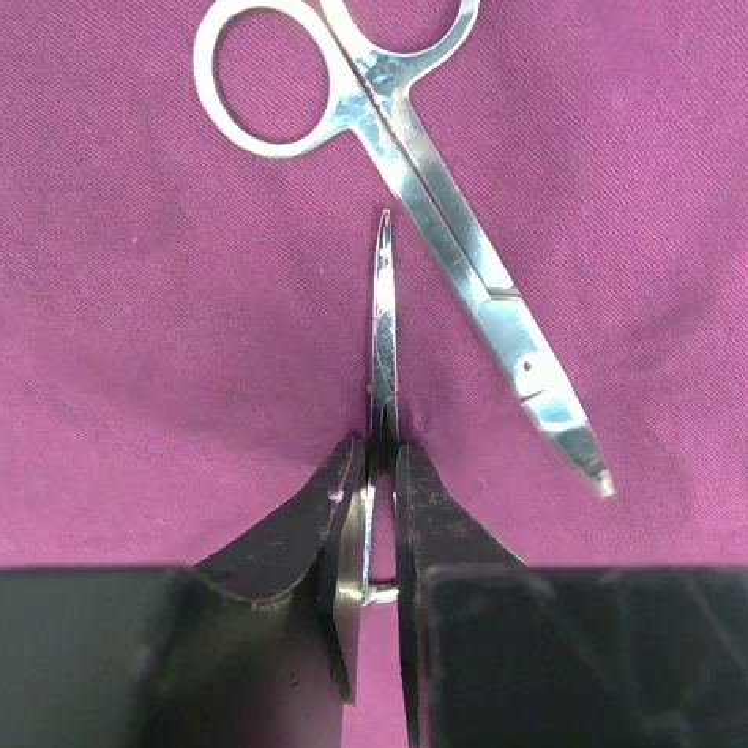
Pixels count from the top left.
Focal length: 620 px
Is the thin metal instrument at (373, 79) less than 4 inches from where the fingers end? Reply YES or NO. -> YES
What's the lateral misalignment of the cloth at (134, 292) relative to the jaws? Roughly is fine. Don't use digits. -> left: two inches
